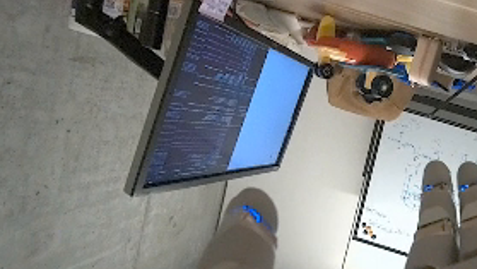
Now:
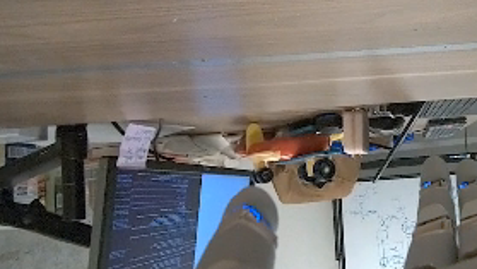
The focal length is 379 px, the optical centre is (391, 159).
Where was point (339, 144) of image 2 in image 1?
[403, 67]
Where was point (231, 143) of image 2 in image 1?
[302, 28]
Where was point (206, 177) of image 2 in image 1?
[271, 52]
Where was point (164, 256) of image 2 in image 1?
[218, 111]
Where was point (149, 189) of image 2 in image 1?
[221, 44]
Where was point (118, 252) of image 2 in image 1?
[182, 93]
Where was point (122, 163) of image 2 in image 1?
[204, 10]
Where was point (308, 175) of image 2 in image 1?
[364, 86]
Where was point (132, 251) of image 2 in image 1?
[193, 95]
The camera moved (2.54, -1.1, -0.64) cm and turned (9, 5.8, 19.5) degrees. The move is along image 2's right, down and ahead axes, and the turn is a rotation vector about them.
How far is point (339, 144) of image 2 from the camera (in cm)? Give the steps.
Match in image 1: (403, 67)
Lens distortion: small, but non-square pixels can throw off triangulation
Depth: about 113.4 cm
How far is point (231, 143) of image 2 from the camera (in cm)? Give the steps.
Match in image 1: (302, 28)
Lens distortion: small, but non-square pixels can throw off triangulation
Depth: about 114.1 cm
